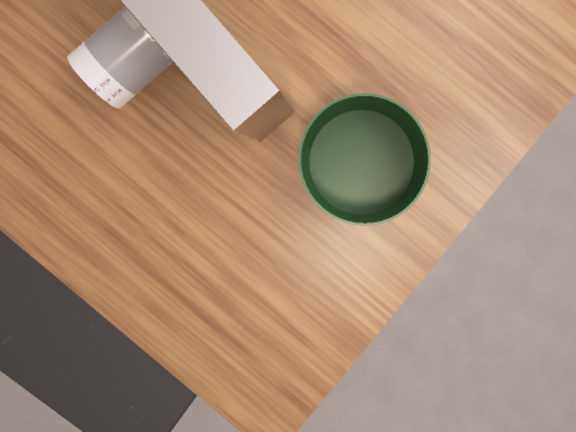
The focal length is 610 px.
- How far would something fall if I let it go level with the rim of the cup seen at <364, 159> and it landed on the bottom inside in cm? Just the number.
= 7
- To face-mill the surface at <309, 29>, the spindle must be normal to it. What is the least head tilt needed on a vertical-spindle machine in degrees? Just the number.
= 0
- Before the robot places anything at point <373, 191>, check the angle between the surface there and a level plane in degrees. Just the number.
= 0
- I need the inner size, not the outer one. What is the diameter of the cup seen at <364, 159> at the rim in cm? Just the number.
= 8
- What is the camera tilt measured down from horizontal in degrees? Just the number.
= 84
